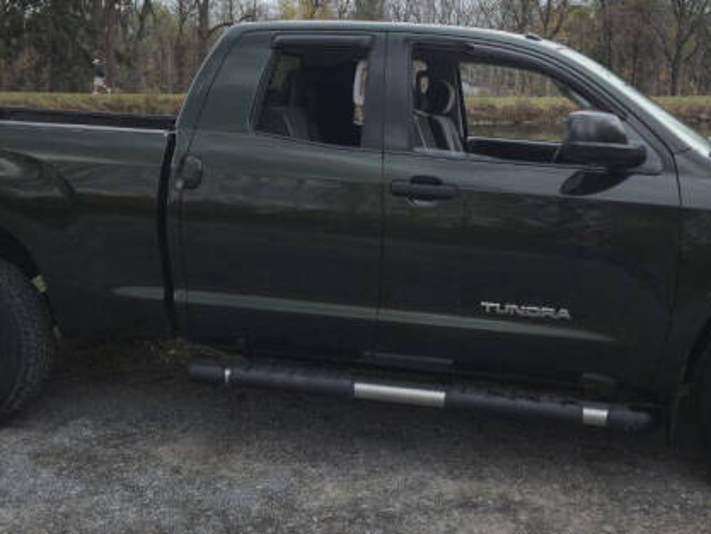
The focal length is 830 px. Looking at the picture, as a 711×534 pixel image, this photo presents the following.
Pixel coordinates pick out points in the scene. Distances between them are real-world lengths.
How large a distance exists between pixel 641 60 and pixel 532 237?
184 ft

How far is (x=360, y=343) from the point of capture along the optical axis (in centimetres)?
381

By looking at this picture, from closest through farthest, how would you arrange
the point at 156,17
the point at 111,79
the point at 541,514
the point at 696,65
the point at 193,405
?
the point at 541,514 → the point at 193,405 → the point at 111,79 → the point at 156,17 → the point at 696,65

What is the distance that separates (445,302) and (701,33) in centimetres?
5645

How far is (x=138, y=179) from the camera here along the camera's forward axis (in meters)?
3.89

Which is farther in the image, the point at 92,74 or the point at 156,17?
the point at 156,17

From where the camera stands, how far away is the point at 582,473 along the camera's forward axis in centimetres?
381

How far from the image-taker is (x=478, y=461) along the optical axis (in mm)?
3939

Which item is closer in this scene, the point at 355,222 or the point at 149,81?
the point at 355,222

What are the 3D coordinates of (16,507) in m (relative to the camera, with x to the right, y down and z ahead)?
(-1.37, 0.96, 3.51)

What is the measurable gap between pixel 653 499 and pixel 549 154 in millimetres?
1854

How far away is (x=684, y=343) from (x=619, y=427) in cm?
45

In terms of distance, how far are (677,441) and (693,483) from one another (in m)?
0.49

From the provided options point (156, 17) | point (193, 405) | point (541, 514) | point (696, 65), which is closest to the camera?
point (541, 514)

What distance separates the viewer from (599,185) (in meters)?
3.41

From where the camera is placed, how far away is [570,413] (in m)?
3.53

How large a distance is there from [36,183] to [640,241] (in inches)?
110

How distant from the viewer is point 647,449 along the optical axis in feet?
13.3

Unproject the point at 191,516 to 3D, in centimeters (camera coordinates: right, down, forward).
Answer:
(-65, 98, 344)

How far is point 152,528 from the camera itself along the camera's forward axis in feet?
11.0

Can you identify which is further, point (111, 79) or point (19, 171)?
point (111, 79)

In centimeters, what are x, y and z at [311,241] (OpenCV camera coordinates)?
(-20, -12, 374)

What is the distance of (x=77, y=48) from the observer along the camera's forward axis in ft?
121
